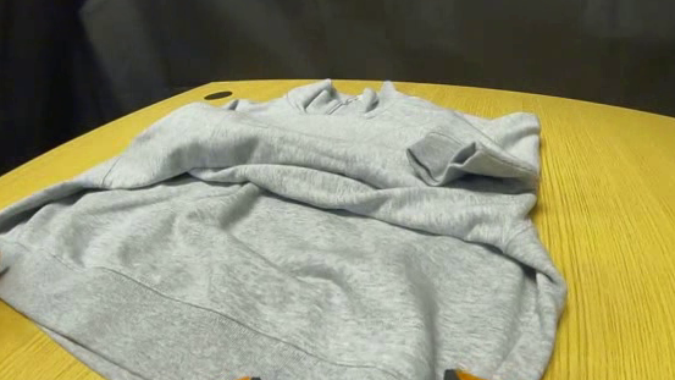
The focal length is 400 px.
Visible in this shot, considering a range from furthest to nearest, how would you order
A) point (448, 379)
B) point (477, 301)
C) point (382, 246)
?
1. point (382, 246)
2. point (477, 301)
3. point (448, 379)

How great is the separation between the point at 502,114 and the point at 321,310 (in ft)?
1.480

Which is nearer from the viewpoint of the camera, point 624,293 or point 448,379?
point 448,379

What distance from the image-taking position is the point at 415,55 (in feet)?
2.282

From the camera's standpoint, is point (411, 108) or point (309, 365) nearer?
point (309, 365)

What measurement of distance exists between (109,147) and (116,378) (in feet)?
1.566

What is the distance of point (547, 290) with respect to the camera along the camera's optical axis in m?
0.185

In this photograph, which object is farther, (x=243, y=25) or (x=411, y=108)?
(x=243, y=25)

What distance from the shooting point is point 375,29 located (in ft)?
2.288

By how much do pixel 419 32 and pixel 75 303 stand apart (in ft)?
2.305

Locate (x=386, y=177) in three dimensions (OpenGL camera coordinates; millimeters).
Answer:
(40, 11, -316)

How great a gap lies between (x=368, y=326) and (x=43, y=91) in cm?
117.0

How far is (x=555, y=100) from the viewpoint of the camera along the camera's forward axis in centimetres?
58.6

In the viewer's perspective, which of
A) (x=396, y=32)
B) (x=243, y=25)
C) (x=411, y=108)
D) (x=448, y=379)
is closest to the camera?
(x=448, y=379)

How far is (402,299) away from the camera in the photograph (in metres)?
0.188

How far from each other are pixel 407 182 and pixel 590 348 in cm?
20.0

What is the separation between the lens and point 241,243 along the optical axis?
0.841ft

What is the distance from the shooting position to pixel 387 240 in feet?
0.838

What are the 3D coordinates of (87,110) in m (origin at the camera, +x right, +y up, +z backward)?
(-0.754, 0.285, -0.984)

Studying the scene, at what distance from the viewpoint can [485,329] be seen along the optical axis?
17.3cm

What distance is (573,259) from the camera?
0.713ft

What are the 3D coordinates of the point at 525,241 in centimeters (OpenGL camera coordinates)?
(11.6, -3.5, -22.1)

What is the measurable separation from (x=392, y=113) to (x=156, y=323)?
0.385 m
